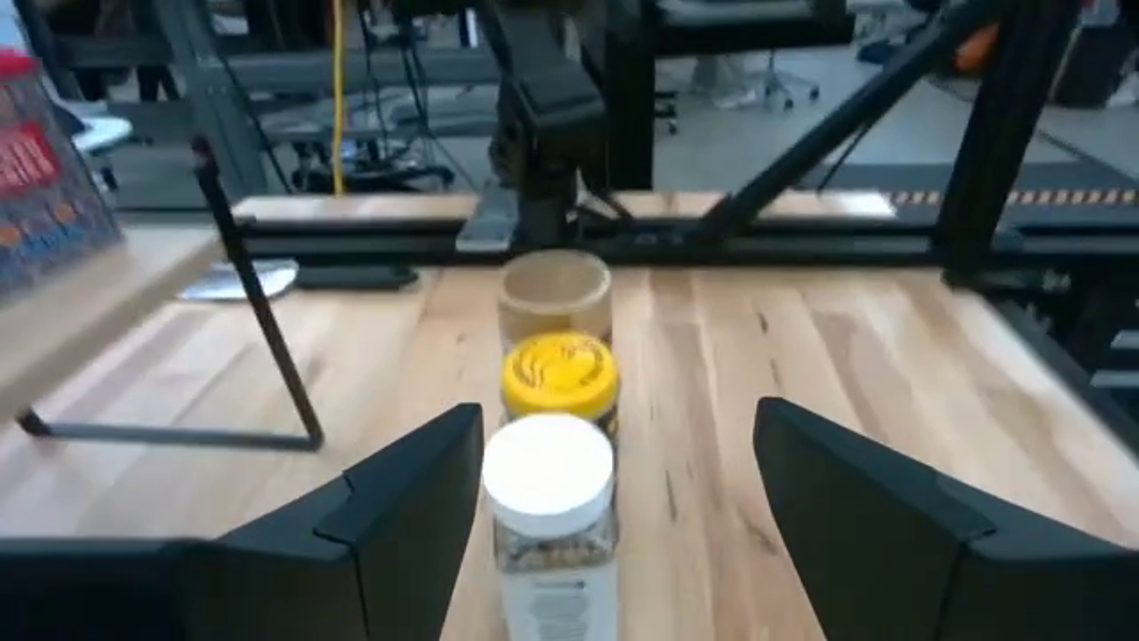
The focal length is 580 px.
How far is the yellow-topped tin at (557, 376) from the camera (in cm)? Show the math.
True span ~ 4.9 cm
Opposite edges: (505, 366), (618, 388)
Apparent span = sqrt((618 - 505)**2 + (388 - 366)**2) = 115 px
Depth = focal length * true span / apparent span = 580 * 4.9 / 115 = 24.7 cm
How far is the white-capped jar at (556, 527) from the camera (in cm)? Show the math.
True span ~ 4.2 cm
Opposite edges: (495, 530), (614, 525)
Apparent span = sqrt((614 - 495)**2 + (530 - 525)**2) = 119 px
Depth = focal length * true span / apparent span = 580 * 4.2 / 119 = 20.5 cm
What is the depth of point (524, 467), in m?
0.199
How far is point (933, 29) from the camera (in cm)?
44.1
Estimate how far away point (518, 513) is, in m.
0.184
